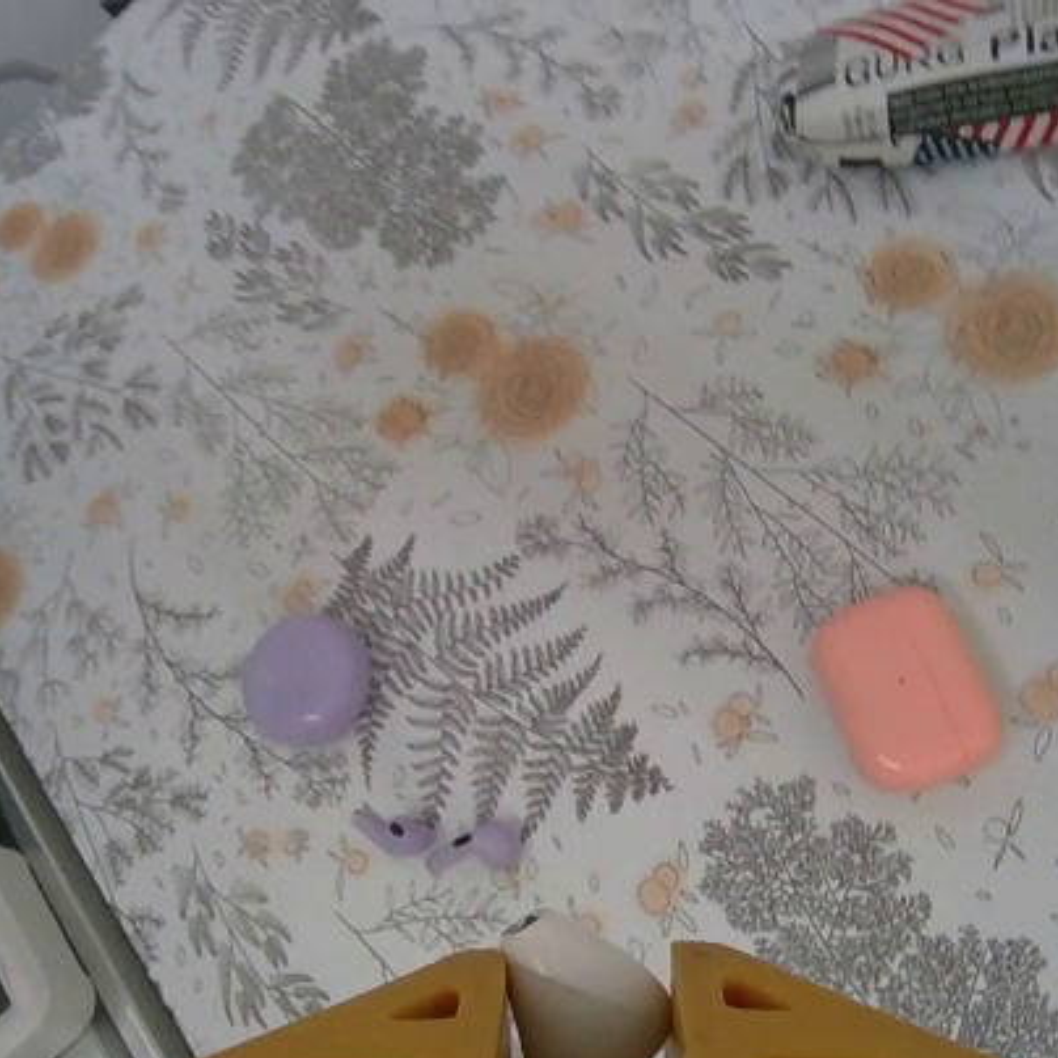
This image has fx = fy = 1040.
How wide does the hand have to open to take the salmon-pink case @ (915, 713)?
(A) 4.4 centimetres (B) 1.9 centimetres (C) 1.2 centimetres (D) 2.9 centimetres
A
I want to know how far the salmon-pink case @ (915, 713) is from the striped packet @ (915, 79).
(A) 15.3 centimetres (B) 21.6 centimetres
B
